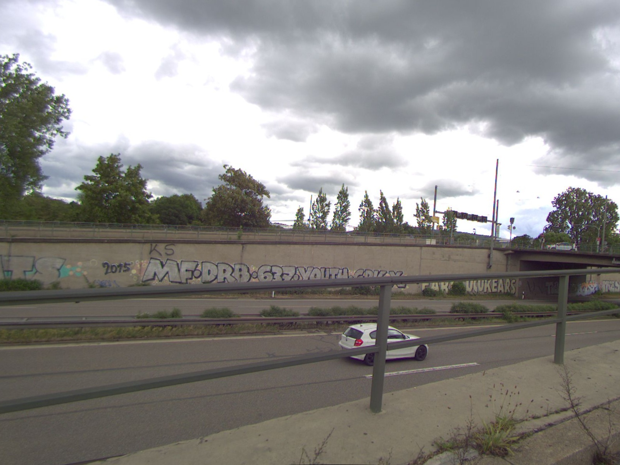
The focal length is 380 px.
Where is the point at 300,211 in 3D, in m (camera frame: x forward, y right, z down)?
(49.71, -1.22, -2.59)

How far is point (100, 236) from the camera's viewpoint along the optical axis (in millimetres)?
29661

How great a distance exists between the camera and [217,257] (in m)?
33.7

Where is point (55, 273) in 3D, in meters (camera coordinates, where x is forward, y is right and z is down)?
(28.48, -18.11, 2.83)

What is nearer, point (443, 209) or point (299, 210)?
point (299, 210)

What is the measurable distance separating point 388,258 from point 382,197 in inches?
938

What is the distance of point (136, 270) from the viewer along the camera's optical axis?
30859 millimetres

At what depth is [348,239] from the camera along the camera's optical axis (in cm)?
4000

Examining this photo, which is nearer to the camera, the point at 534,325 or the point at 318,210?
the point at 534,325

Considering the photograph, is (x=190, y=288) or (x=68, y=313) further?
(x=190, y=288)

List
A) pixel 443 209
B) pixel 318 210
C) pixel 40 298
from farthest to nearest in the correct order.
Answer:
pixel 443 209 → pixel 318 210 → pixel 40 298

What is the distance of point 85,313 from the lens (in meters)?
21.0

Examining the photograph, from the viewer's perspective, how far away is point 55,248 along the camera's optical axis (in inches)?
1123

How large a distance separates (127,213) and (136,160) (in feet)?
17.5

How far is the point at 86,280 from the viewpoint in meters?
29.3

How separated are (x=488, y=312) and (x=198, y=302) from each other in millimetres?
21872

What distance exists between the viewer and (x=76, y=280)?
2904 centimetres

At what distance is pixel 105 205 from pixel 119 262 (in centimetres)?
1191

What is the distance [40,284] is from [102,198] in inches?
516

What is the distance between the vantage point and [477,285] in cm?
5044

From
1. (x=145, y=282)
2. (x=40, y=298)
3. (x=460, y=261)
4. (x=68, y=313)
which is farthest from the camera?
(x=460, y=261)

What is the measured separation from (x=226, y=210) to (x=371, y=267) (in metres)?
17.2

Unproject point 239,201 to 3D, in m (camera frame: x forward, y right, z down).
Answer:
(42.82, -7.73, -3.33)
